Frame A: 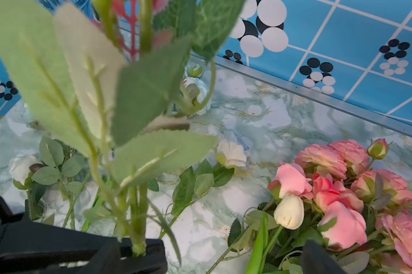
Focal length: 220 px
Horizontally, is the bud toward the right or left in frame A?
Right.
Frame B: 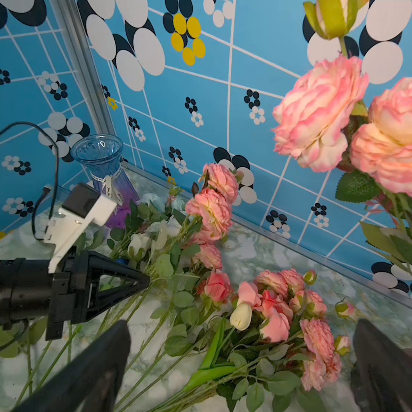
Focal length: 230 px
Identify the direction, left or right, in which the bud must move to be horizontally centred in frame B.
Left.
